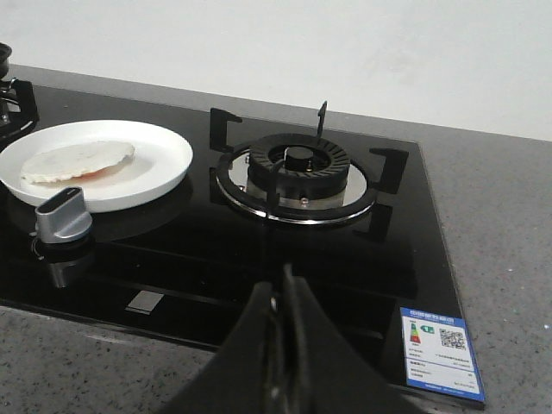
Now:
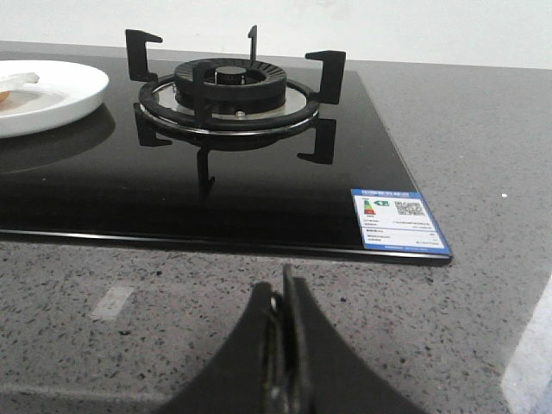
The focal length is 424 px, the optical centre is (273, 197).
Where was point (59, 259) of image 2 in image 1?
[149, 354]
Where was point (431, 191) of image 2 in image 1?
[476, 312]
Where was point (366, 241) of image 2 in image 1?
[409, 376]
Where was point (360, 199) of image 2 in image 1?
[407, 322]
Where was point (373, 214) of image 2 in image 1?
[418, 342]
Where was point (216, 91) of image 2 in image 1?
[285, 180]
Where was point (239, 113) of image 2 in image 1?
[303, 200]
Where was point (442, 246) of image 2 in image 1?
[477, 391]
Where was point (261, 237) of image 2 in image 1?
hidden
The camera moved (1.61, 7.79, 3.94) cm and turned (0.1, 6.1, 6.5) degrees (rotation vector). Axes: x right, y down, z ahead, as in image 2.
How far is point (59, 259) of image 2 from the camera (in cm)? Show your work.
Same point in image 1: (149, 354)
Lens distortion: small
Without the rotation = (149, 354) rotated by (-0.1, -6.1, -6.5) degrees = (118, 377)
Shift in y = 377 − 259 = 118 px
Pixels from centre = 377 − 197 = 180 px
Depth = (focal length × move down − pixels from centre × move ahead) ÷ shift = (424 × 7.79 − 180 × 3.94) ÷ 118 = (3302.96 − 709.2) ÷ 118 = 2593.76 ÷ 118 = 22.0 cm
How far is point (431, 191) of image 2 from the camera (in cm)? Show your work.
Same point in image 1: (476, 312)
Lens distortion: small
Without the rotation = (476, 312) rotated by (-0.1, -6.1, -6.5) degrees = (434, 287)
Shift in y = 287 − 191 = 96 px
Pixels from centre = 287 − 197 = 90 px
Depth = (focal length × move down − pixels from centre × move ahead) ÷ shift = (424 × 7.79 − 90 × 3.94) ÷ 96 = (3302.96 − 354.6) ÷ 96 = 2948.36 ÷ 96 = 30.7 cm
